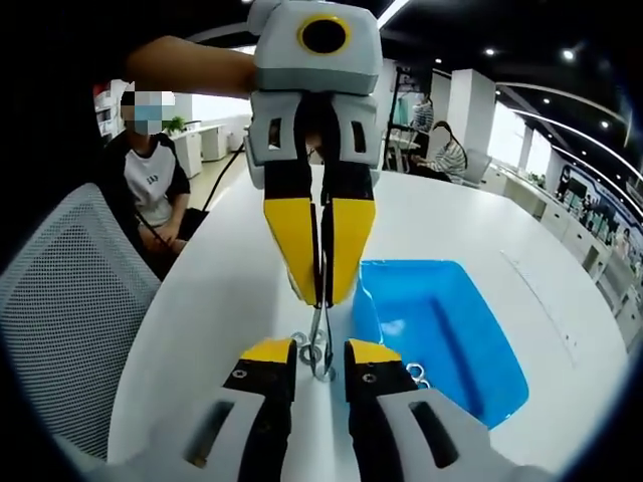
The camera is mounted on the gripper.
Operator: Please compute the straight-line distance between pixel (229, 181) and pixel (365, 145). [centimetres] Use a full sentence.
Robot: The real-world distance between pixel (229, 181) and pixel (365, 145) is approximately 286.7 cm.
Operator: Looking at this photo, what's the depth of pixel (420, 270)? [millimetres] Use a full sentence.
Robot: Pixel (420, 270) has a depth from the camera of 199 mm.
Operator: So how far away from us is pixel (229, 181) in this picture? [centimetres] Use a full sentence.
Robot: Measured from the camera, pixel (229, 181) is 254.6 cm away.
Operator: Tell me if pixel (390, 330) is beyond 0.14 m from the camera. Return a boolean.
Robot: true
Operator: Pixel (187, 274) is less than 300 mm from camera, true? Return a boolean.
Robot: true
